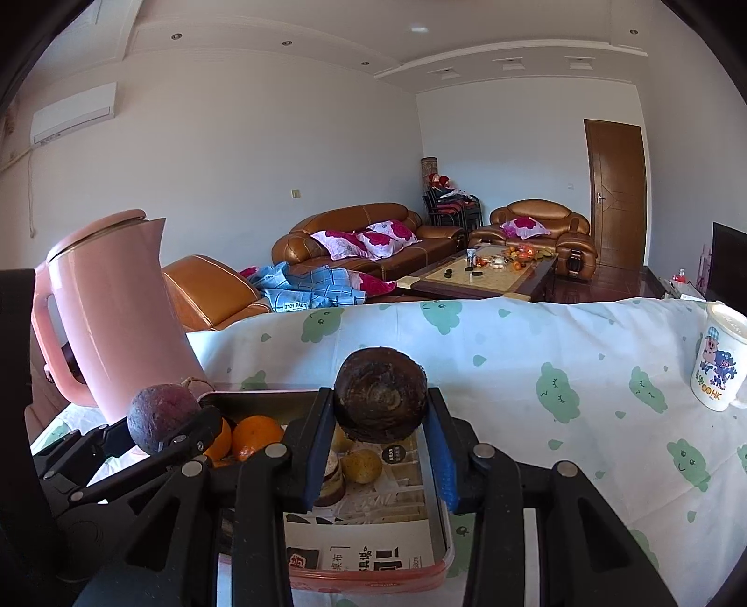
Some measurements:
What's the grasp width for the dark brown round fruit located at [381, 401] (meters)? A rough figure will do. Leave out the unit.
0.04
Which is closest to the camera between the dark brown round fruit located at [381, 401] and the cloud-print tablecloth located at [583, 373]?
dark brown round fruit
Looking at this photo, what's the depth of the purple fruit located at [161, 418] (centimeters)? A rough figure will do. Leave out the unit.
11
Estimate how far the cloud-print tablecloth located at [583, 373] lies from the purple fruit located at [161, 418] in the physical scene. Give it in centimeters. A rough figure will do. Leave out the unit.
35
